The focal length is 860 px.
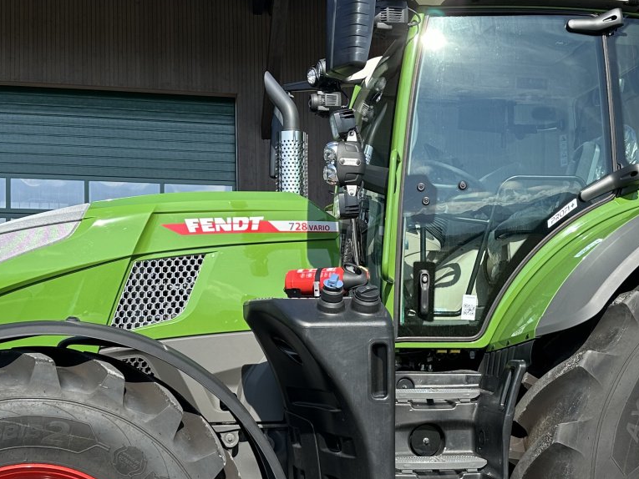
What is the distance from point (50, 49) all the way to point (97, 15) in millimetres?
598

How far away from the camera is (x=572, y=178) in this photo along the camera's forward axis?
10.2ft

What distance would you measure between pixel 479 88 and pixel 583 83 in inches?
15.8

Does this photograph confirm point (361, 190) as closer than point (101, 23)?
Yes

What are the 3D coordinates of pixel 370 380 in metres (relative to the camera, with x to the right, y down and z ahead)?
(0.15, 0.43, 2.55)

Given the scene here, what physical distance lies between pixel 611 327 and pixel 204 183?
7.20 m

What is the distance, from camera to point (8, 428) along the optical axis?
2.36 meters

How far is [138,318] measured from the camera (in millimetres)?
3137

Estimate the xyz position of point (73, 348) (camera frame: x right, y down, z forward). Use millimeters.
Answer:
(-821, 368, 2903)

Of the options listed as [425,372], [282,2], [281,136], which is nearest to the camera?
[425,372]

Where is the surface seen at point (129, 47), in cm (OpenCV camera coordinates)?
(-196, -197, 922)

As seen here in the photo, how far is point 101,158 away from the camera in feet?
30.1

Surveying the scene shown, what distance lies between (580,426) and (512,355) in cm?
37

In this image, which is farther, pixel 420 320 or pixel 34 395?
pixel 420 320

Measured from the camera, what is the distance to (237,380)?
3146 mm

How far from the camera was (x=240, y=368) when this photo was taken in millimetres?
3154

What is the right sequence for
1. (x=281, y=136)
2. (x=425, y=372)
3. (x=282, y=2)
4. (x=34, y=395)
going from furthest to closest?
(x=282, y=2) → (x=281, y=136) → (x=425, y=372) → (x=34, y=395)

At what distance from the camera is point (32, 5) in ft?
30.0

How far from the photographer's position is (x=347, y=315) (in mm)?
2595

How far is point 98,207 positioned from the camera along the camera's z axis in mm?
3257

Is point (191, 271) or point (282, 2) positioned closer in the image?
point (191, 271)

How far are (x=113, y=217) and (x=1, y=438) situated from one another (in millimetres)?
1045

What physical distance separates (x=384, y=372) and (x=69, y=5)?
7.67m
